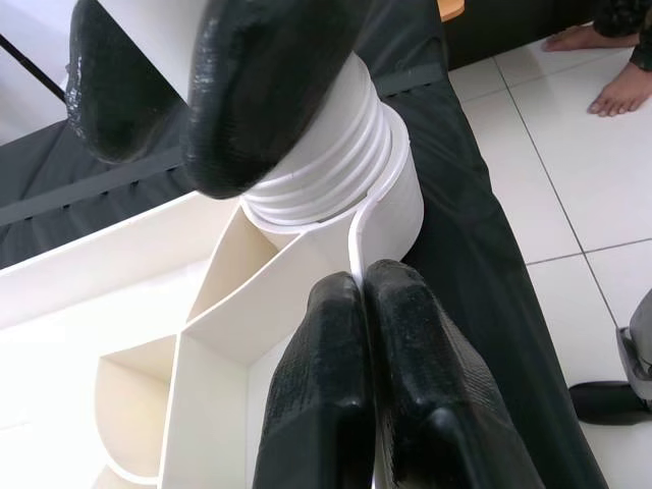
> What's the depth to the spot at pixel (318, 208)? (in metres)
The depth is 0.123 m.
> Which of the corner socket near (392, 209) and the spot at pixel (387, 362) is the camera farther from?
The corner socket near (392, 209) sits farther back.
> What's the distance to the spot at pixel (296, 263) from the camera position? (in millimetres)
It's 133 mm away.
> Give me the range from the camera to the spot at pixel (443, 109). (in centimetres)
Looks like 21.1 cm.
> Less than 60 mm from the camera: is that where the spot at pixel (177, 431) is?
no
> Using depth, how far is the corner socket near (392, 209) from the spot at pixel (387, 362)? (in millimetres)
Roughly 73 mm.
